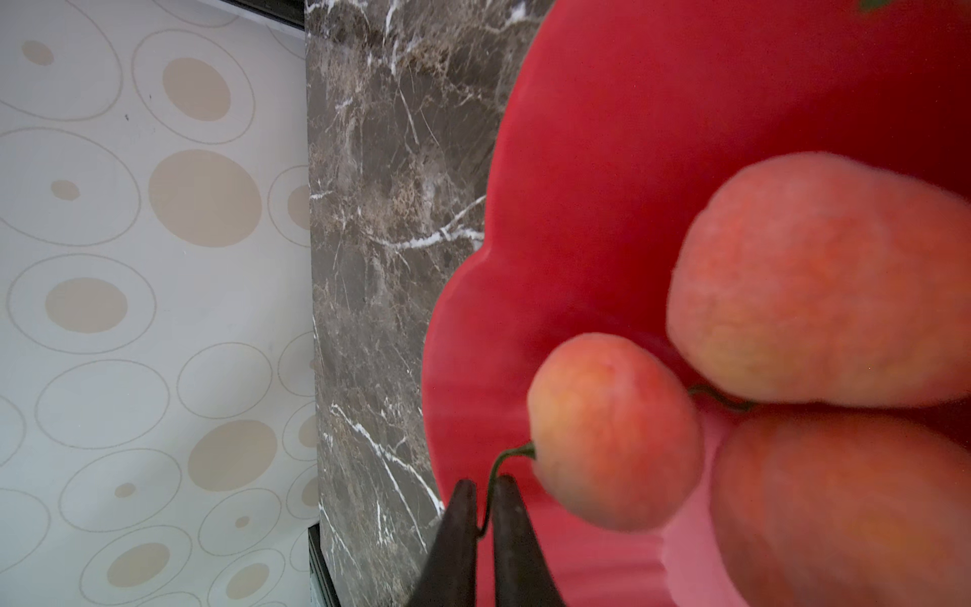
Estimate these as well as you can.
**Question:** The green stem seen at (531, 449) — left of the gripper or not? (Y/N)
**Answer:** N

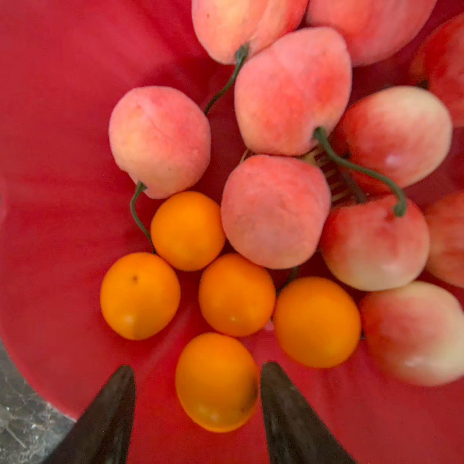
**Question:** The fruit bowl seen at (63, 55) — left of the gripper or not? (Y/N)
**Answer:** Y

